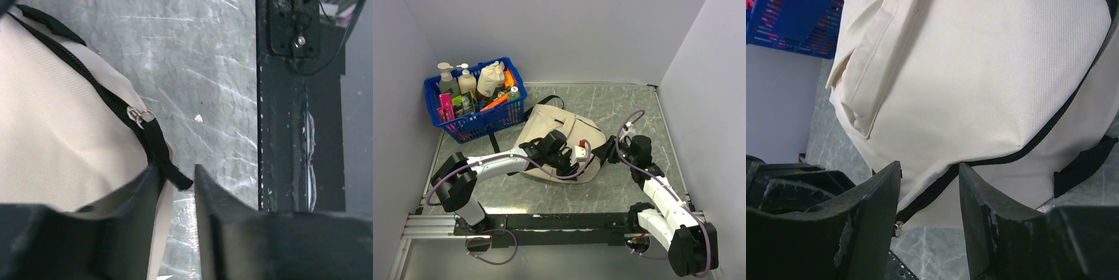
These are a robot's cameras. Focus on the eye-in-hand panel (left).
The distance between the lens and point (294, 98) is 28.4 cm.
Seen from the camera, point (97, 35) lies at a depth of 24.5 cm.
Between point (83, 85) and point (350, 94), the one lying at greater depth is point (350, 94).
